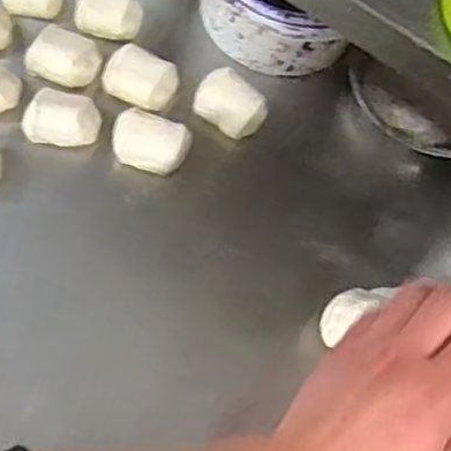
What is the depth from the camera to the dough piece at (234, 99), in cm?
72.4
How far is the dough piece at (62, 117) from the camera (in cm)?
70.8
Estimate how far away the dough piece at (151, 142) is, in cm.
73.1
